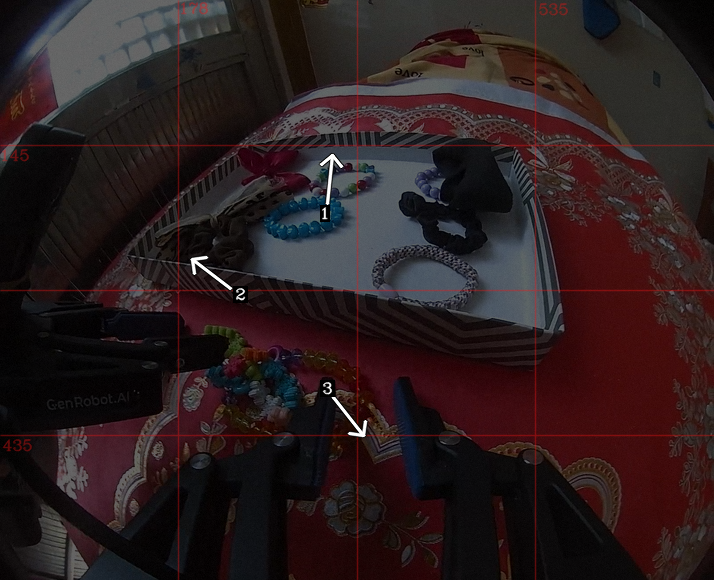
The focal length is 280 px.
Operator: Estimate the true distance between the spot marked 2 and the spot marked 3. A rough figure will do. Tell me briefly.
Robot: About 19 cm, straight-line.
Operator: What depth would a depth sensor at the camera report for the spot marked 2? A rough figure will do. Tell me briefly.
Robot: Approximately 20 cm.
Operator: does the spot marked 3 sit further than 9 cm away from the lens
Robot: Yes
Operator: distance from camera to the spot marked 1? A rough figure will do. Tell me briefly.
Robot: 31 cm or so.
